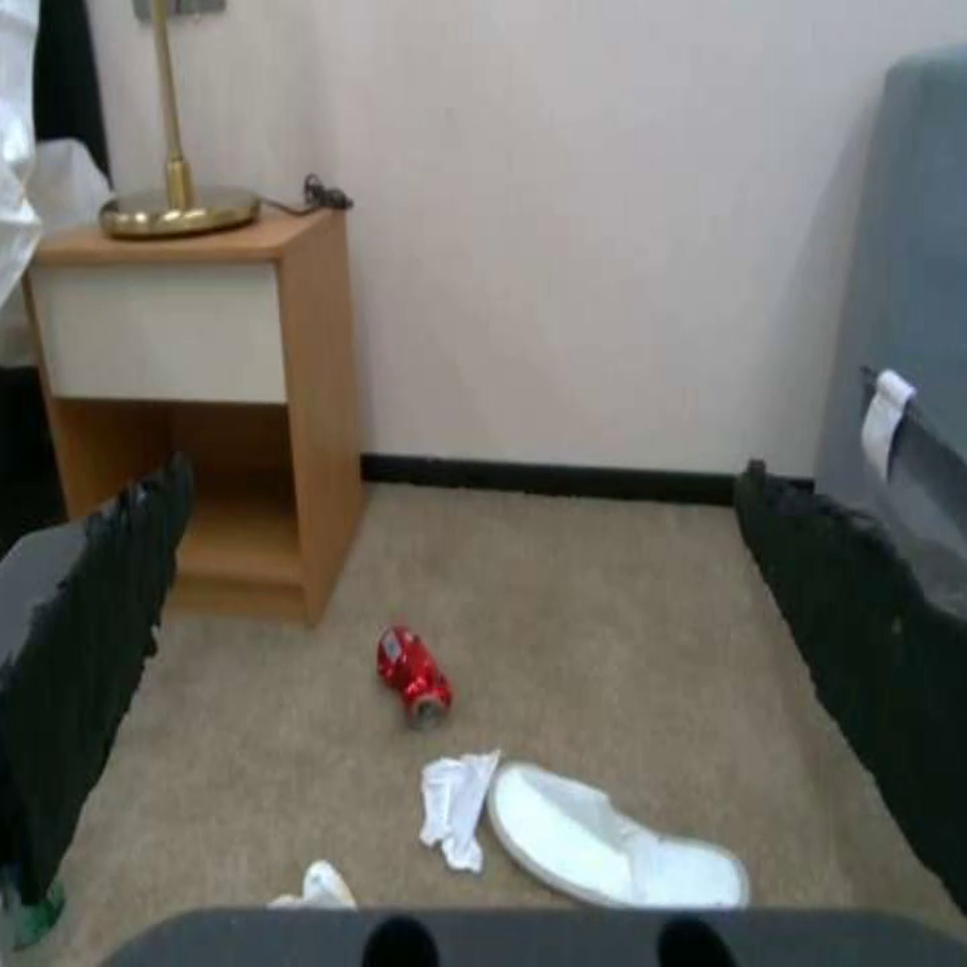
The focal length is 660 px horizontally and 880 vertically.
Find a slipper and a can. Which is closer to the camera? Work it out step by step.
Slipper: at (610, 840), depth ≈ 67.9 cm
Can: at (415, 672), depth ≈ 86.9 cm
Depths: 67.9 < 86.9
Closer: slipper
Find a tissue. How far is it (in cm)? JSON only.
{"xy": [459, 805], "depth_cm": 74.8}
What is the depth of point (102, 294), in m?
0.887
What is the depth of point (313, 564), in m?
0.988
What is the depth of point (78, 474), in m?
1.013
